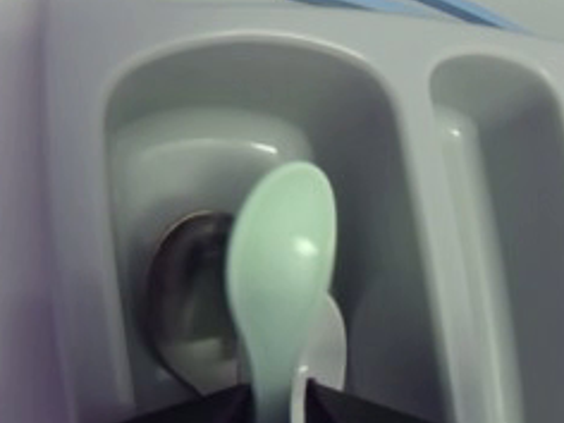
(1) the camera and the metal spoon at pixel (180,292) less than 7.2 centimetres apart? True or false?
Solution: False
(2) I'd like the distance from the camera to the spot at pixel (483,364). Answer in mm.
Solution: 138 millimetres from the camera.
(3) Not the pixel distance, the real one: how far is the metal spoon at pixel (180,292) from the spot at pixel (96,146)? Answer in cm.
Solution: 3.5 centimetres or so.
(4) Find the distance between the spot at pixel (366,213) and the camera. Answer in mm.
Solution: The depth is 118 millimetres.
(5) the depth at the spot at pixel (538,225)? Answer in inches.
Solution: Around 5.1 inches.
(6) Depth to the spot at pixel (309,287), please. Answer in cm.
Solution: The spot at pixel (309,287) sits about 10.7 centimetres away.
